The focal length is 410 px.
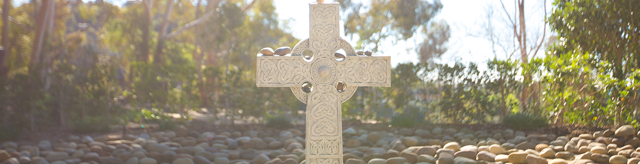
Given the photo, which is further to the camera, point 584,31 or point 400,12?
point 400,12

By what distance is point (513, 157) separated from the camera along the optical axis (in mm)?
4219

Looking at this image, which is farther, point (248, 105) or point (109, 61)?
point (109, 61)

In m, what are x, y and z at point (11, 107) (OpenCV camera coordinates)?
(-5.47, 0.44, 7.37)

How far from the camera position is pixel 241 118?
321 inches

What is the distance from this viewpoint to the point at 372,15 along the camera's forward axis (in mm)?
18105

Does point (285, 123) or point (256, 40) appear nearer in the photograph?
point (285, 123)

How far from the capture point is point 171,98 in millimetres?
8333

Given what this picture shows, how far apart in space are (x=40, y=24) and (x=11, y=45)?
392cm

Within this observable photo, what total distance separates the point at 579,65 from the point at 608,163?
204 cm

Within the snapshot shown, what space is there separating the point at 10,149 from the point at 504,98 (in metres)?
7.39

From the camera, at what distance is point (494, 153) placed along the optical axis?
471 centimetres

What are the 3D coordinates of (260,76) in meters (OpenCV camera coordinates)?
(-0.48, -0.05, 3.28)

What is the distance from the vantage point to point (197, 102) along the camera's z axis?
8.41 m

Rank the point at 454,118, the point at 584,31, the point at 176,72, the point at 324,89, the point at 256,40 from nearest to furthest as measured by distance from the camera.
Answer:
the point at 324,89 → the point at 584,31 → the point at 454,118 → the point at 176,72 → the point at 256,40

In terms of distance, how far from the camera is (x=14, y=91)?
24.2 feet

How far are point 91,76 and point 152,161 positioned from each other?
387cm

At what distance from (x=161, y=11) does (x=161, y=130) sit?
16.3 m

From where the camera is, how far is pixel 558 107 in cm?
584

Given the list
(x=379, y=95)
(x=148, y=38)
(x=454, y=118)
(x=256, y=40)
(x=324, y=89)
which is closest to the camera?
(x=324, y=89)

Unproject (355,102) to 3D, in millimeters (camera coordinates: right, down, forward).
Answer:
(689, 387, 7905)

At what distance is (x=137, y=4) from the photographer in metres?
16.7

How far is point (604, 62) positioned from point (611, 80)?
0.41 meters
